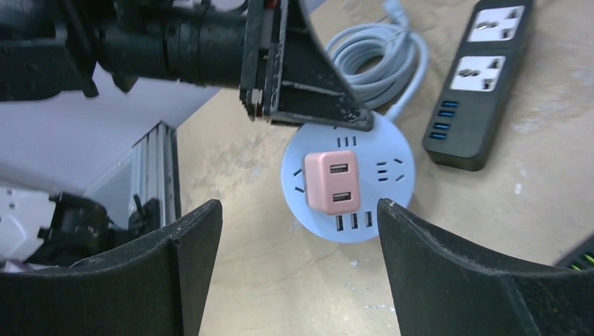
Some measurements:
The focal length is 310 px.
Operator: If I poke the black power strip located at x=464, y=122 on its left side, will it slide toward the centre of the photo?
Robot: no
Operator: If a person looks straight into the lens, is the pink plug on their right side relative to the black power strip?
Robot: yes
